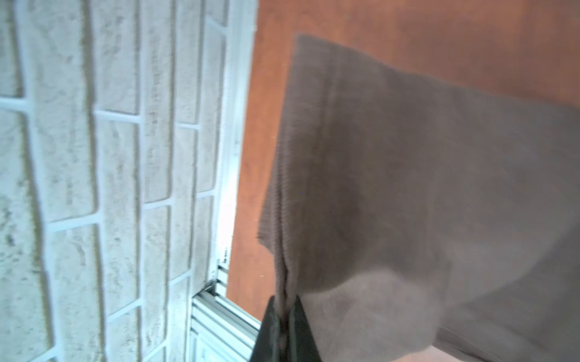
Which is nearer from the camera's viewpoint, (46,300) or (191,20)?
(46,300)

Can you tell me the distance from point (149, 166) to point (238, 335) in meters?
0.32

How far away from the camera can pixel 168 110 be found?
0.961 feet

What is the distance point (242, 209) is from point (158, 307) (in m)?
0.23

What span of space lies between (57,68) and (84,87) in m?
0.02

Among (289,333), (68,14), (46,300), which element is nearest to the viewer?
(289,333)

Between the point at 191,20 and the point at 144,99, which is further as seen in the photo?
the point at 191,20

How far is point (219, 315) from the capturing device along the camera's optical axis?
1.322ft

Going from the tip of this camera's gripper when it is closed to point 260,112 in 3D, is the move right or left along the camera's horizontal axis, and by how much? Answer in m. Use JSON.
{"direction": "left", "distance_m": 0.036}

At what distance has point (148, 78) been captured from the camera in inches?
10.30

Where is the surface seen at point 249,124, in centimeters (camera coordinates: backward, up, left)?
(-31.5, 9.0, 5.5)

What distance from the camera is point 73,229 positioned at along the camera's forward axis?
0.23 meters

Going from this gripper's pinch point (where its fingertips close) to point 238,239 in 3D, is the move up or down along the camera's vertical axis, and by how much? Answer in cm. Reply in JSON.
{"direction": "down", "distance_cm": 3.5}

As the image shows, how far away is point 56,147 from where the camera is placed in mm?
204

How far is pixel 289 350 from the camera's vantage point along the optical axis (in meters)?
0.07

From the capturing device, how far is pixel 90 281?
10.05 inches

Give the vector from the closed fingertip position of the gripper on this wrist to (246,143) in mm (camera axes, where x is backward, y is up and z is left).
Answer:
(-228, 115, 61)

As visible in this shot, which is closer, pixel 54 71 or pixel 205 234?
pixel 54 71

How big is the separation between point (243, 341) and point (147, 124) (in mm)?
374

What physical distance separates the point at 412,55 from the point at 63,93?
1.160 feet

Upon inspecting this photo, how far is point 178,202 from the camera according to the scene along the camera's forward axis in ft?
1.13

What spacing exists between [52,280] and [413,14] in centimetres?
46.7

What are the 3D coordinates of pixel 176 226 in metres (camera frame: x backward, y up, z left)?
(-0.353, -0.064, 0.189)

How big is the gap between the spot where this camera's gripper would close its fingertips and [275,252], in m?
0.02

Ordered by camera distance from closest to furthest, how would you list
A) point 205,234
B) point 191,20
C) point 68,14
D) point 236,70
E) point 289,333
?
point 289,333 → point 68,14 → point 191,20 → point 236,70 → point 205,234

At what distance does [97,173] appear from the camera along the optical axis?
237 mm

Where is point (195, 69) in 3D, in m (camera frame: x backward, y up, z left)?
(-0.316, 0.171, 0.139)
